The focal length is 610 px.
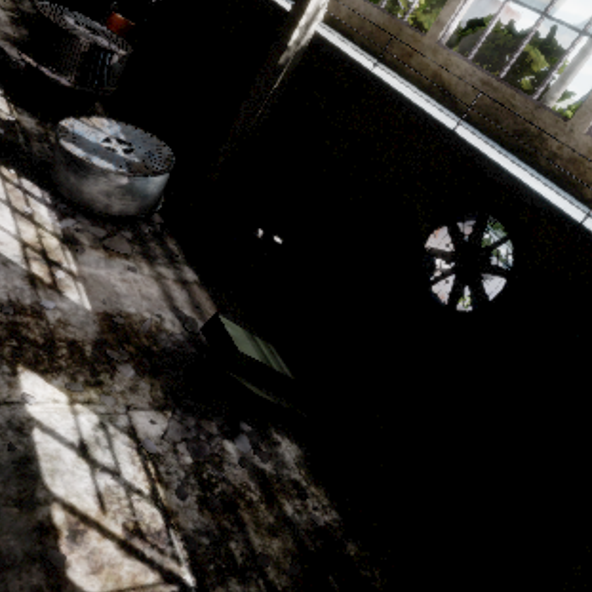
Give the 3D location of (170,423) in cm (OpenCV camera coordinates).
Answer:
(-153, 154, 719)

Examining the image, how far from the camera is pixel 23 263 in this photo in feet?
26.6

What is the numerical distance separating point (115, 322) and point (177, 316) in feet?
3.82

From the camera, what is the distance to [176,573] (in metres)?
5.64

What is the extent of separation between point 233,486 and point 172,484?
0.79 meters

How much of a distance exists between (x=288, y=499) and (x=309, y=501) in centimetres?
32

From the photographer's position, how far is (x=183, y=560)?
19.0 feet

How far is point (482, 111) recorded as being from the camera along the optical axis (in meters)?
12.4

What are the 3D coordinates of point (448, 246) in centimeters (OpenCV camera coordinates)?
(294, -97, 1242)

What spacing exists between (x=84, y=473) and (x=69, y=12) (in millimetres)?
11076

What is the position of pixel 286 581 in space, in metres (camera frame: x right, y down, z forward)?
(-0.12, 2.96, 6.30)

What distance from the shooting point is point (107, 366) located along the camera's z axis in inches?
291

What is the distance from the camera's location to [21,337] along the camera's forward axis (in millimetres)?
6957

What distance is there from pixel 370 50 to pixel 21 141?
834cm

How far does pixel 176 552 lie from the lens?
19.1 feet

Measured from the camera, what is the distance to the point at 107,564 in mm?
5318

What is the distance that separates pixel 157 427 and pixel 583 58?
1437 cm

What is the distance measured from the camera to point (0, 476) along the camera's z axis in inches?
212

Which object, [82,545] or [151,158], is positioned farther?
[151,158]
